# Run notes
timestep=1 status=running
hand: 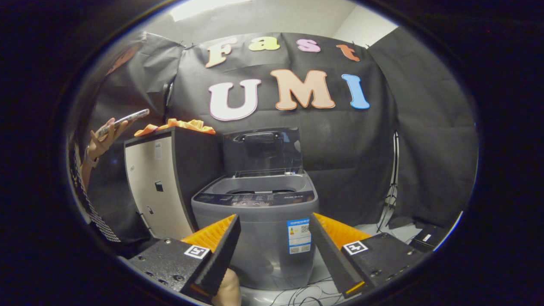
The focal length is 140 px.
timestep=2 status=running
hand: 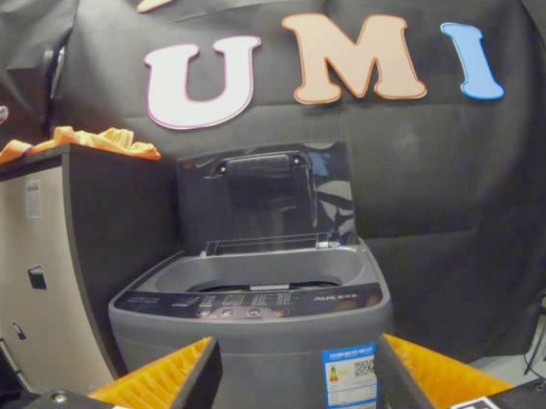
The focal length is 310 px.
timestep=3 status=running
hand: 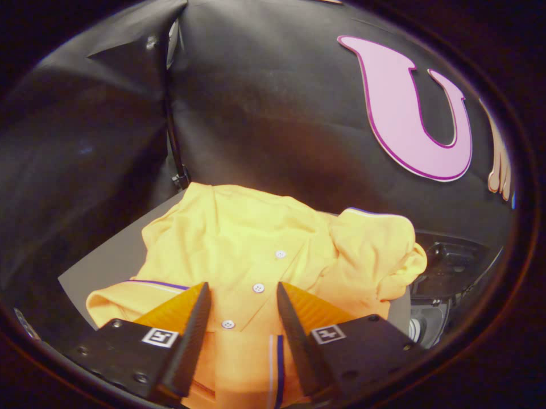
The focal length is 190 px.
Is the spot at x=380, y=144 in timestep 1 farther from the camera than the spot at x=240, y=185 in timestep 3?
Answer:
Yes
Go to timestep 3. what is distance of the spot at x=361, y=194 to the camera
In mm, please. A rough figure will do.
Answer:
Around 293 mm
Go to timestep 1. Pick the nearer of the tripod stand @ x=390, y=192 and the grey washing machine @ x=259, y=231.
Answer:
The grey washing machine
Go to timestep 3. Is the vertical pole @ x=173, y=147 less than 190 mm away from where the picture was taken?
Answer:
No
